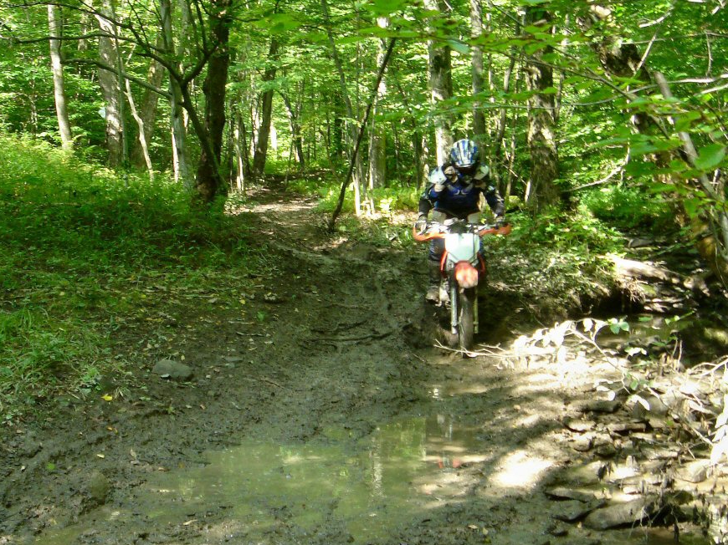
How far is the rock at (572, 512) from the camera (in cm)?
361.7
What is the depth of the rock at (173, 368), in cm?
563.7
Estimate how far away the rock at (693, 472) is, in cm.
396.6
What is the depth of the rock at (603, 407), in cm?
500.4
